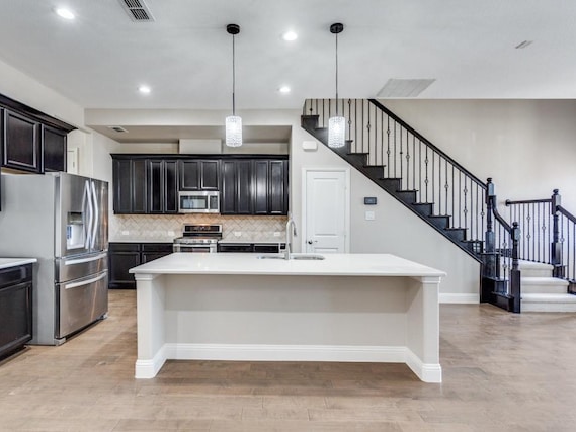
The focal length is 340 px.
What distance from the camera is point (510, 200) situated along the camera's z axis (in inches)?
243

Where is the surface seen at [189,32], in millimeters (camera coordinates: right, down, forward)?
(-878, -1633, 3027)

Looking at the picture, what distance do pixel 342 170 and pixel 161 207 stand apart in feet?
10.6

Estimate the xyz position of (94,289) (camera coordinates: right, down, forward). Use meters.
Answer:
(-2.26, 0.86, 3.93)

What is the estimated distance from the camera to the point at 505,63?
150 inches

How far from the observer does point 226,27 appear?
2947 mm

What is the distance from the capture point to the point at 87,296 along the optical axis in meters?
3.79

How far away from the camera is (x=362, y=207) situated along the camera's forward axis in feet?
17.5

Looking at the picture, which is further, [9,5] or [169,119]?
[169,119]

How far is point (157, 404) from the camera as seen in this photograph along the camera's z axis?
7.62ft

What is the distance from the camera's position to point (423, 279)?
2727 millimetres

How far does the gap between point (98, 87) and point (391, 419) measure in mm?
4753

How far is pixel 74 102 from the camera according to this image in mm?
4895

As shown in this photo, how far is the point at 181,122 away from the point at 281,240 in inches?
104

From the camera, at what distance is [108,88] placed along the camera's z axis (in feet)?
14.2

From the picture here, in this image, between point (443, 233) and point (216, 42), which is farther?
point (443, 233)

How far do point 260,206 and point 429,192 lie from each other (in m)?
2.92

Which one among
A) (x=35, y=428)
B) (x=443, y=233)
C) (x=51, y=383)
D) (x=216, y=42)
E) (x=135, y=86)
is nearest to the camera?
(x=35, y=428)

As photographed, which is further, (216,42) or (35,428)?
(216,42)

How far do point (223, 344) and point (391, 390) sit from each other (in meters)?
1.43

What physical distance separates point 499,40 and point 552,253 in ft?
11.2

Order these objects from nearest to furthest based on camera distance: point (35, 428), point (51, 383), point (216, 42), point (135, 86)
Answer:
point (35, 428), point (51, 383), point (216, 42), point (135, 86)

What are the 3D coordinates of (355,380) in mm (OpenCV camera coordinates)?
(527, 1293, 2713)
